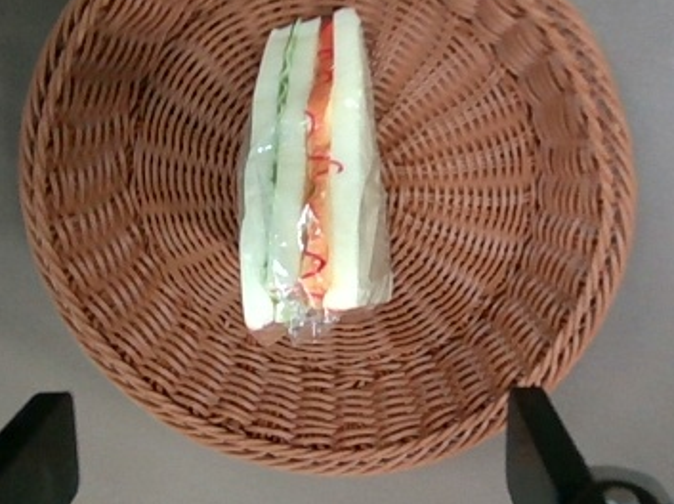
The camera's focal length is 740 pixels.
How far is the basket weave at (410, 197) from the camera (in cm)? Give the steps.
Physical span: about 28.9 cm
Opposite edges: (29, 102), (627, 251)
Span in the image = sqrt((627 - 29)^2 + (251 - 102)^2) = 616 px
Distance from the camera = focal length * physical span / span in the image = 740 * 28.9 / 616 = 34.7 cm
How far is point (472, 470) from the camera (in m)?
0.443
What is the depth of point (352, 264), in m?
0.285
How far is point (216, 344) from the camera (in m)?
0.421
